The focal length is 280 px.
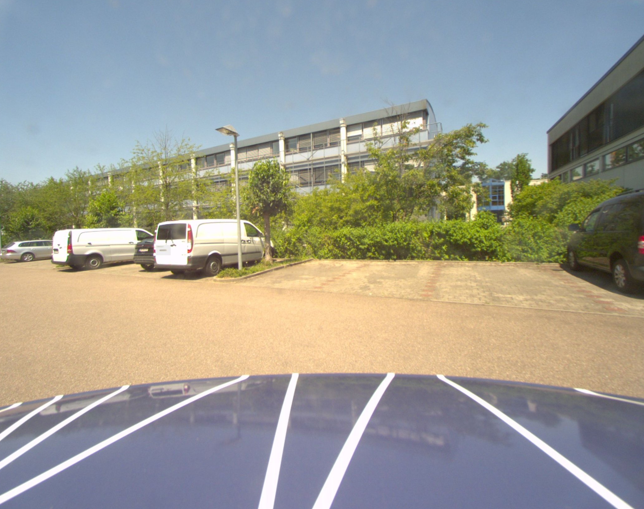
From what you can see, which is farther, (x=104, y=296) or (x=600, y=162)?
(x=600, y=162)

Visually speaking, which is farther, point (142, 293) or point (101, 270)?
point (101, 270)

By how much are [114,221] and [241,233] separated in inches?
374

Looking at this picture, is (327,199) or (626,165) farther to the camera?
(626,165)

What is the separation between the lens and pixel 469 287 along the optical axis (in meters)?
7.27

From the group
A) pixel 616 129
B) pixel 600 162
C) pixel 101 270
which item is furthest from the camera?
pixel 600 162

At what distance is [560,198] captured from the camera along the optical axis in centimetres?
1450

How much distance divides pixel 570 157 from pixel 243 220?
85.2 ft

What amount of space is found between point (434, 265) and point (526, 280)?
9.13 feet

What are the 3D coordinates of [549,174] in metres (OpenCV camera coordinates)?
(21.51, -7.76, 28.80)

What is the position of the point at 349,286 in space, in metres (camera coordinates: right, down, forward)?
(0.66, 0.82, 7.76)

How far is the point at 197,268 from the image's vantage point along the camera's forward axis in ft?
27.5

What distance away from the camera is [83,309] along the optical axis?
6206 mm

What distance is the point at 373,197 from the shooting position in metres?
12.3

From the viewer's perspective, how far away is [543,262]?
886 centimetres

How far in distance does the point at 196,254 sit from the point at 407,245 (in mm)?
7272

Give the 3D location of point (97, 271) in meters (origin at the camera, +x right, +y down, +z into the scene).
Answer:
(-10.39, 0.80, 12.17)

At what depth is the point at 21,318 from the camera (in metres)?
5.67

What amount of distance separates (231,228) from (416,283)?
631 centimetres

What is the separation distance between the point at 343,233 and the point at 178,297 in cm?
681

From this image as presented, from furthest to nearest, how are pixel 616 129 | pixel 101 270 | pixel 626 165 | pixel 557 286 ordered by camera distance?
pixel 616 129
pixel 626 165
pixel 101 270
pixel 557 286

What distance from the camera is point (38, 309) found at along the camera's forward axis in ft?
20.6

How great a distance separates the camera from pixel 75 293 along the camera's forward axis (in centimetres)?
784
